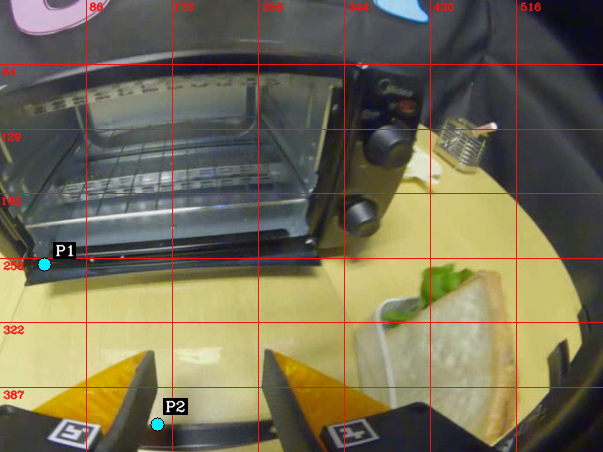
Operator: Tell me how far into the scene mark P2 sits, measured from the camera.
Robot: 5.0 inches.
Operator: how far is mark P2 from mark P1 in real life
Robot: Approximately 7.2 inches.
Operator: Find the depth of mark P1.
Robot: The depth is 6.9 inches.
